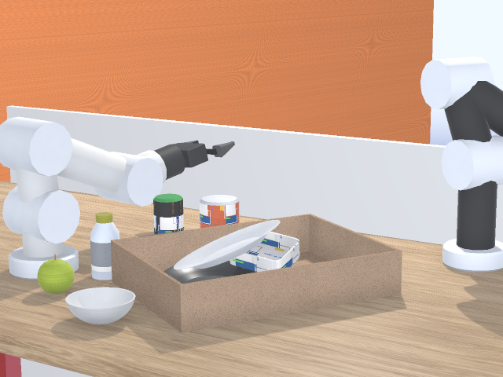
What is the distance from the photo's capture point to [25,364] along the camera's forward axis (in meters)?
2.964

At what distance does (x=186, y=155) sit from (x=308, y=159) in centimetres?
31.6

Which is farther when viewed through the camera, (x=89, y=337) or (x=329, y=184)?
(x=329, y=184)

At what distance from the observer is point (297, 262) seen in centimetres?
200.4

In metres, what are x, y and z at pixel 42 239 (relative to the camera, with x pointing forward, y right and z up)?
(1.915, -0.367, -0.089)

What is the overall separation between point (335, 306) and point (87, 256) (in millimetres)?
544

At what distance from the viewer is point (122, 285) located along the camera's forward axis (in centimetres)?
186.0

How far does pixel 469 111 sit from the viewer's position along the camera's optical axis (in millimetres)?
1943

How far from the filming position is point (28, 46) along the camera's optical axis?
192.52 inches

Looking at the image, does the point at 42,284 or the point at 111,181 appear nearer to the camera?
the point at 42,284

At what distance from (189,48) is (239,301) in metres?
3.984

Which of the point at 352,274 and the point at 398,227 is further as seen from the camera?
the point at 398,227

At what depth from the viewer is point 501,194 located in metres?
2.138

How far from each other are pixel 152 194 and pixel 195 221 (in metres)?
0.249

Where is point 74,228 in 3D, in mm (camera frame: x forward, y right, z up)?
(1950, -316, -71)

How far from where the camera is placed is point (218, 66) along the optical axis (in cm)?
571.1

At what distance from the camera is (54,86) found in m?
5.017

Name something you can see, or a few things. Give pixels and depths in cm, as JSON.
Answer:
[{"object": "bottle", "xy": [102, 246], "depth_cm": 190.5}, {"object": "bowl", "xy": [100, 300], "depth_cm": 174.9}]
